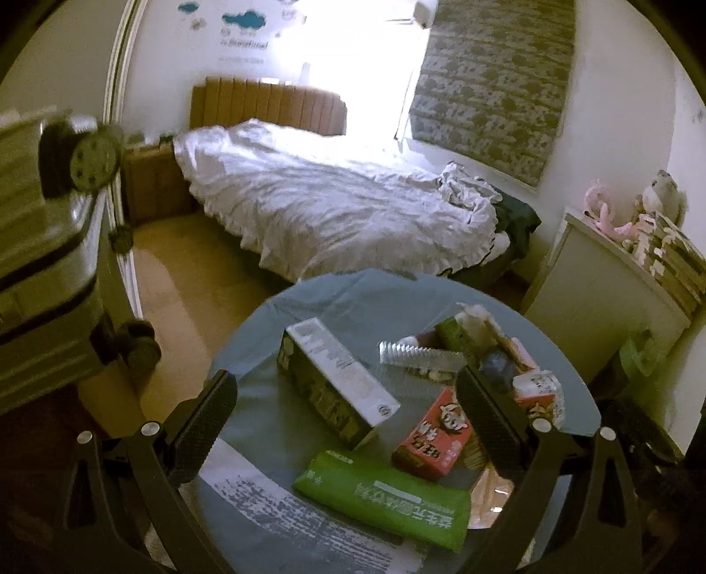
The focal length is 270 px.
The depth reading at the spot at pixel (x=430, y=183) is 1.6 meters.
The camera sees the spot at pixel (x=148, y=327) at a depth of 0.3 meters.
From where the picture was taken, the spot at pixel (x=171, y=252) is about 1.3 meters away.
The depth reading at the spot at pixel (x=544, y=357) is 0.4 meters.
